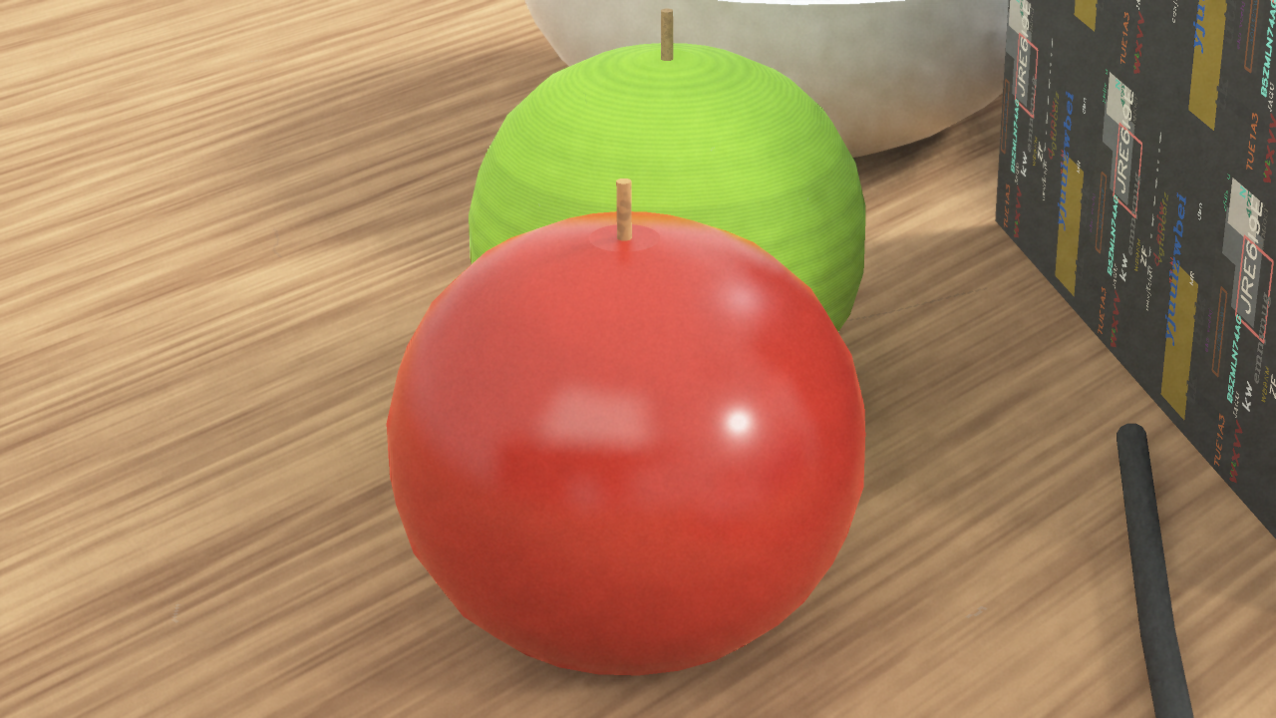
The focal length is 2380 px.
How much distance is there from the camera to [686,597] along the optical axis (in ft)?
1.259

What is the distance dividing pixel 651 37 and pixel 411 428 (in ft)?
0.728

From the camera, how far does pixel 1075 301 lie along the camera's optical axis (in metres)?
0.551

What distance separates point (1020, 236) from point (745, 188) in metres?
0.143

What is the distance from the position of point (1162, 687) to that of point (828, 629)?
61 millimetres

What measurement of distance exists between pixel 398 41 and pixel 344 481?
0.283 metres

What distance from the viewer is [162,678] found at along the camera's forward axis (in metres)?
0.419

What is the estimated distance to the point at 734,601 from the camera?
388 mm

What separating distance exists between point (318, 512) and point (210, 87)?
0.262 metres

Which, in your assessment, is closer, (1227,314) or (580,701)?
(580,701)

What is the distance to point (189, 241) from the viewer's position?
1.956 feet

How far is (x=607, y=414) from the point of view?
0.375m

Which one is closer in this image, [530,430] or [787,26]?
[530,430]

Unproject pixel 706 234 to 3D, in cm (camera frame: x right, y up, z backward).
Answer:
(1.2, 2.1, -40.5)

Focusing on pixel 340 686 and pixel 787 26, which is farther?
pixel 787 26

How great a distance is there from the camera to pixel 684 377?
14.86 inches

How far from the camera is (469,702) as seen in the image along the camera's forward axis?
1.350 ft

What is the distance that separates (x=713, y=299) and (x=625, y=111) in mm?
91

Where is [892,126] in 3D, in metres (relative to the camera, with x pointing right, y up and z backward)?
(0.065, 0.060, -0.613)

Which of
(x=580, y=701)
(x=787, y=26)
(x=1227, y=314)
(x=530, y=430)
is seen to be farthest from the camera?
(x=787, y=26)

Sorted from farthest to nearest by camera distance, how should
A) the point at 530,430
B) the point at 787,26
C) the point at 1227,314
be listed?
the point at 787,26, the point at 1227,314, the point at 530,430

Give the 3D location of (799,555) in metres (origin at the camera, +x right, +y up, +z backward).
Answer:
(0.027, -0.032, -0.392)

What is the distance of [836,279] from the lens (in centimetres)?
47.8
